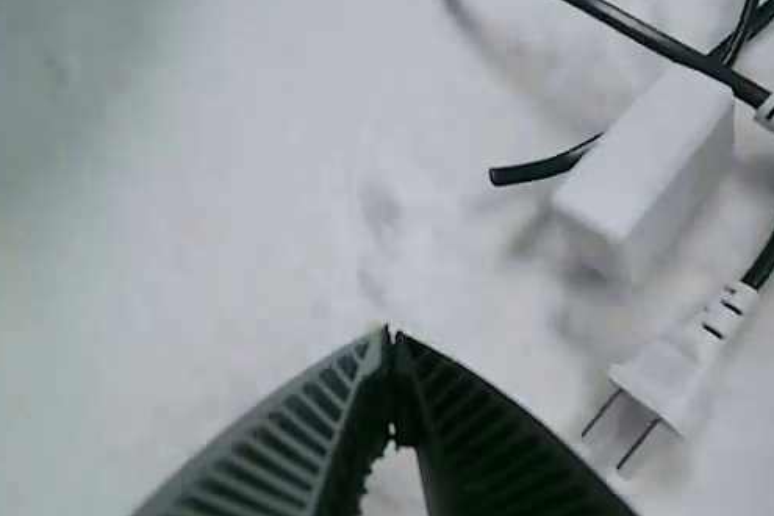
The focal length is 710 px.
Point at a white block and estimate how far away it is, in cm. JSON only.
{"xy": [643, 172], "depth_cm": 14.0}
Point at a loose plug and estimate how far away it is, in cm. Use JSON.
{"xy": [671, 379], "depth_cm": 15.0}
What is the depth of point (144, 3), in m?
0.242
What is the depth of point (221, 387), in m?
0.197
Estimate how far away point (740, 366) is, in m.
0.152
